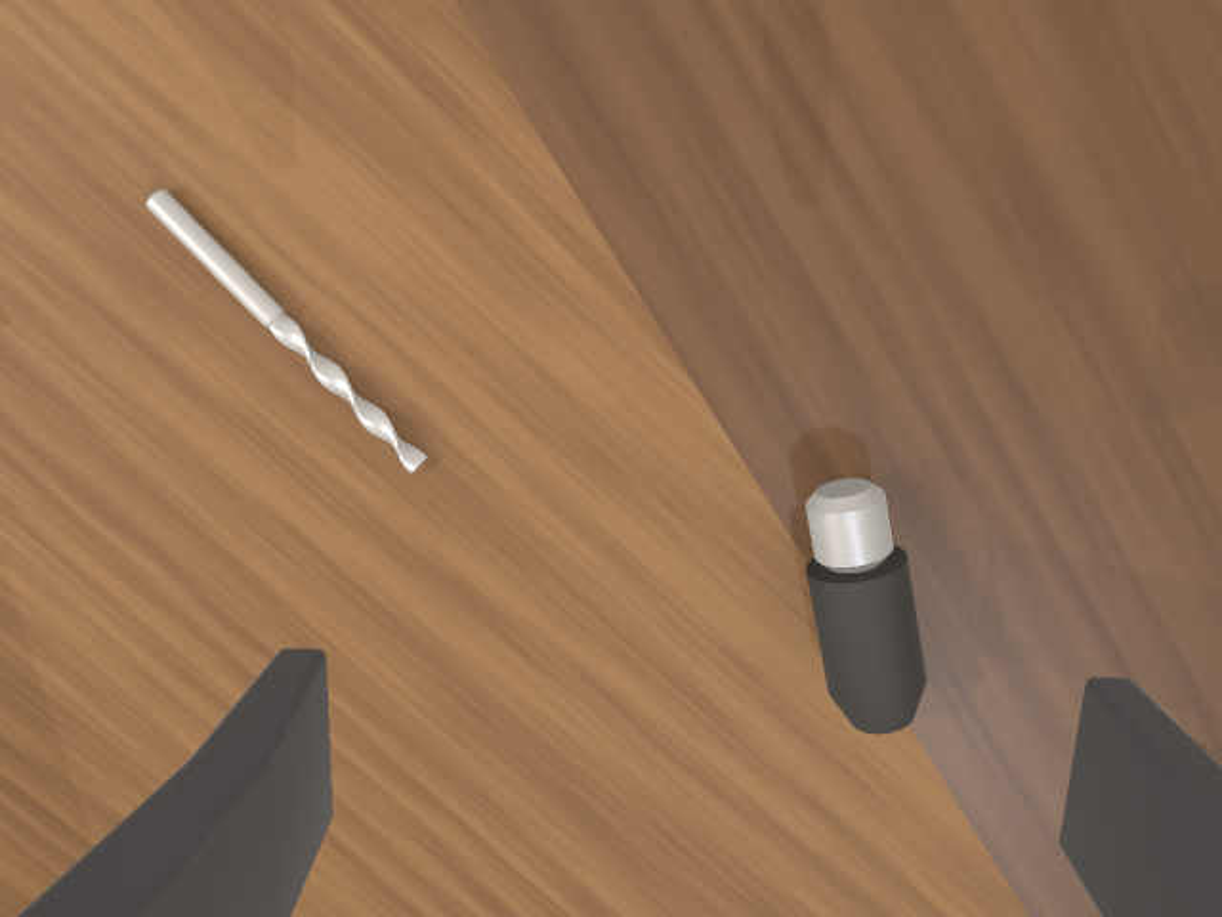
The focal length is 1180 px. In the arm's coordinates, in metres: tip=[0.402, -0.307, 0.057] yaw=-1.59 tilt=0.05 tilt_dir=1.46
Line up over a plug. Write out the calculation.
Plug: at (863, 608)
Where the gripper would land: (693, 478)
Gap right in the image ≈ 0.029 m
Gap up in the image ≈ -0.015 m
Image right, in the arm's axes = (cos(yaw), sin(yaw)) = (cos(-1.59), sin(-1.59)) = (-0.019, -1.000)
Image up, in the arm's axes = (-sin(yaw), cos(yaw)) = (1.000, -0.019)
Move = gap right × image right + gap up × image up = 0.029 × (-0.019, -1.000) + (-0.015) × (1.000, -0.019) = (-0.016, -0.029) m
Target = tip + move = (0.402, -0.307) + (-0.016, -0.029) = (0.386, -0.336) m
Length of the move = √((-0.016)² + (-0.029)²) = 0.033 m
Lined up to begin with (within 0.02 m)? 0.033 ≥ 0.02, so no
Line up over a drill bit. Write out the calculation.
Drill bit: at (275, 319)
Where the gripper would land: (693, 478)
Gap right in the image ≈ -0.076 m
Gap up in the image ≈ 0.027 m
Image right, in the arm's axes = (cos(yaw), sin(yaw)) = (cos(-1.59), sin(-1.59)) = (-0.019, -1.000)
Image up, in the arm's axes = (-sin(yaw), cos(yaw)) = (1.000, -0.019)
Move = gap right × image right + gap up × image up = -0.076 × (-0.019, -1.000) + 0.027 × (1.000, -0.019) = (0.028, 0.075) m
Target = tip + move = (0.402, -0.307) + (0.028, 0.075) = (0.430, -0.232) m
Length of the move = √(0.028² + 0.075²) = 0.080 m
Lined up to begin with (within 0.02 m)? 0.080 ≥ 0.02, so no
